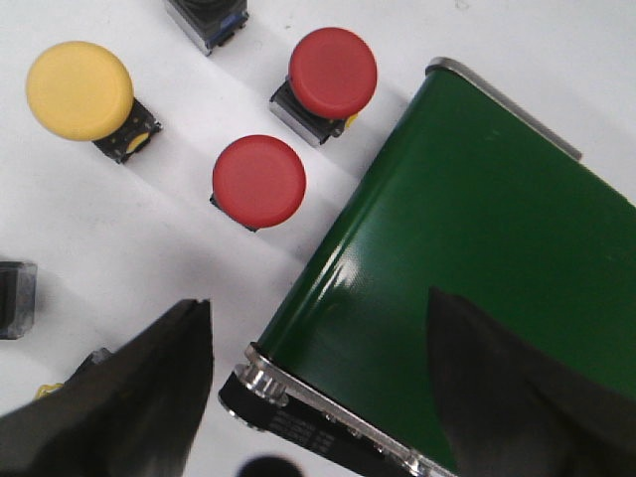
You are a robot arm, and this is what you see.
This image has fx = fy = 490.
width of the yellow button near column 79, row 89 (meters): 0.036
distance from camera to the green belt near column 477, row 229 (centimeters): 22.4
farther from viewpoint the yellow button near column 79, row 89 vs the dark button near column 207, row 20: dark button
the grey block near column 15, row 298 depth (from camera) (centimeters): 23.0
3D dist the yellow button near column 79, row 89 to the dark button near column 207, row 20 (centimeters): 7.6
